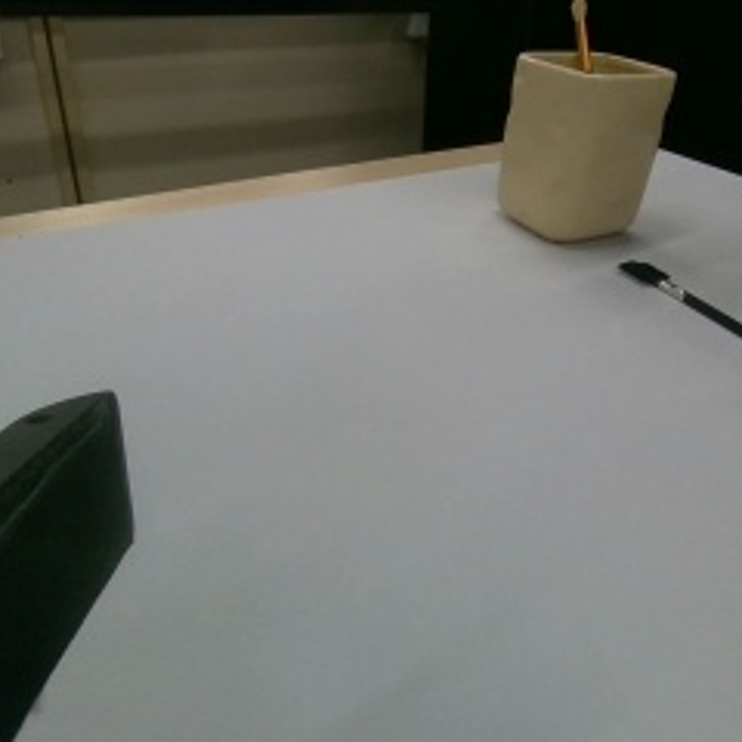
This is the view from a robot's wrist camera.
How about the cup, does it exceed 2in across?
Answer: yes
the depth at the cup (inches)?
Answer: 16.3in
